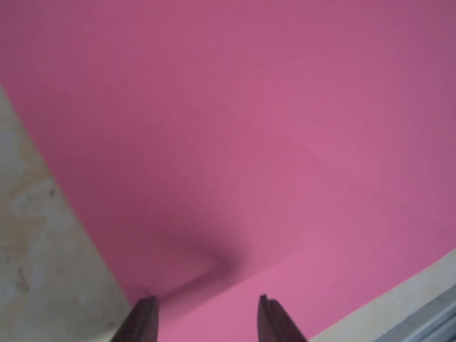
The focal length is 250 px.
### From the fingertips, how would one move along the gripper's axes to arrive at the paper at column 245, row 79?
Right 15mm, up 73mm, forward 20mm.

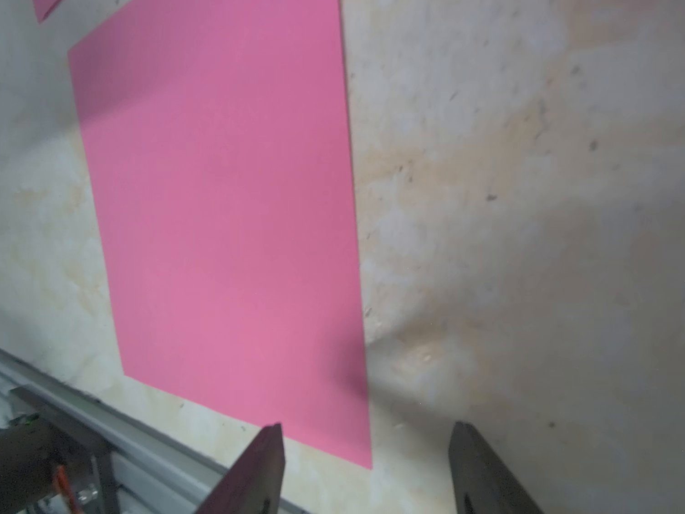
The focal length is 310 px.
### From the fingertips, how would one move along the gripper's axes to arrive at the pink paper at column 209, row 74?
Left 65mm, up 93mm, forward 76mm.

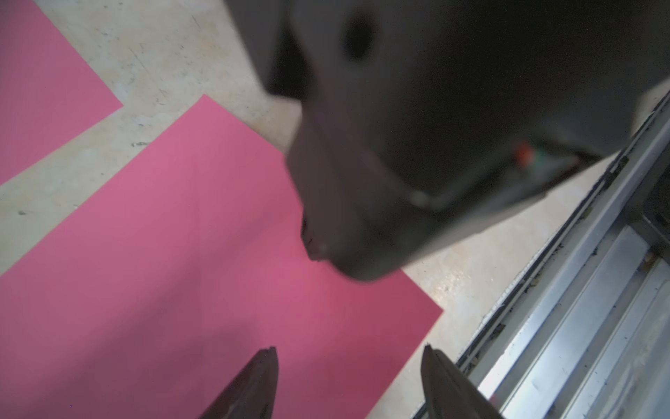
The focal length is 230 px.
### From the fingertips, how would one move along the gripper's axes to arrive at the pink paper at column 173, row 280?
Left 91mm, up 2mm, forward 37mm.

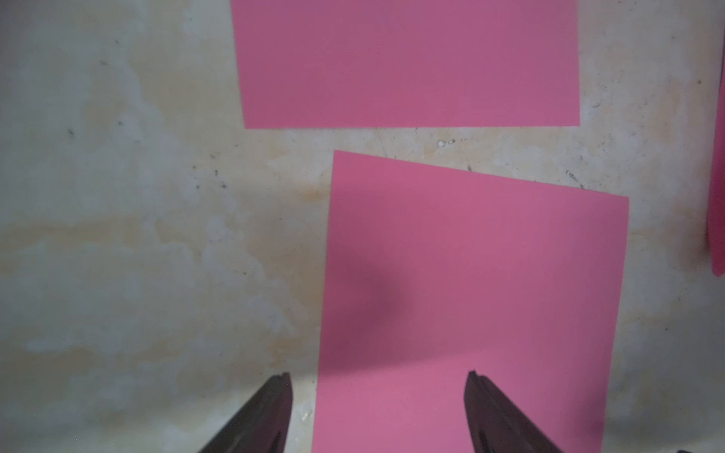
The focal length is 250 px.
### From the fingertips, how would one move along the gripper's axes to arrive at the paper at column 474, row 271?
Right 58mm, up 8mm, forward 55mm.

